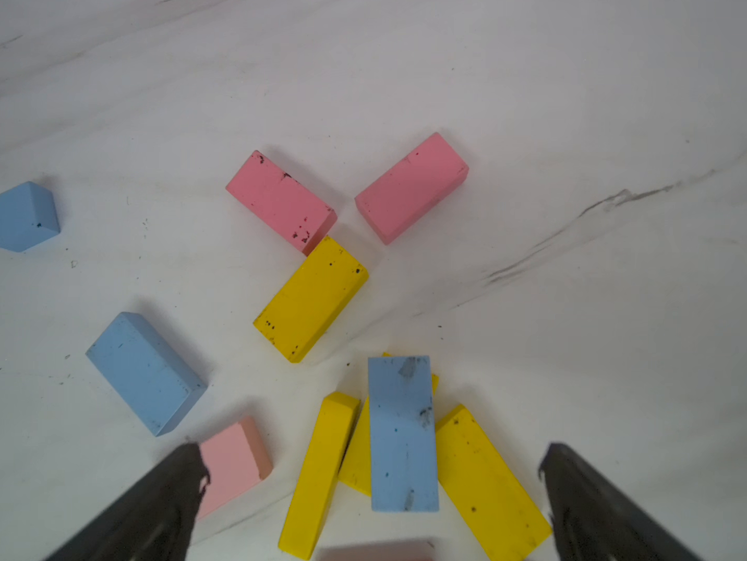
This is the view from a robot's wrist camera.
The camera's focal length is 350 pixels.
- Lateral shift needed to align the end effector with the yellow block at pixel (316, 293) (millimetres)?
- left 30 millimetres
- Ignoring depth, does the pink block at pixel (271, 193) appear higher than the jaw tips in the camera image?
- yes
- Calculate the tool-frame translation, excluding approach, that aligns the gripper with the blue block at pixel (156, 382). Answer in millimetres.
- left 113 millimetres, then down 44 millimetres
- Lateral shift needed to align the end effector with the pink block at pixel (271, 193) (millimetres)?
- left 58 millimetres
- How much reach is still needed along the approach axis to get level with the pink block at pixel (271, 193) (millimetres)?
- approx. 137 millimetres
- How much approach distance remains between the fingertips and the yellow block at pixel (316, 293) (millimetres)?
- approx. 100 millimetres
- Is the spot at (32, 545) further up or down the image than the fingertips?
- down
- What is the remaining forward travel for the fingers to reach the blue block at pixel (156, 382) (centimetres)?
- approx. 7.7 centimetres
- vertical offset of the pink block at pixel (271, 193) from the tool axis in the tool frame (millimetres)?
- up 34 millimetres
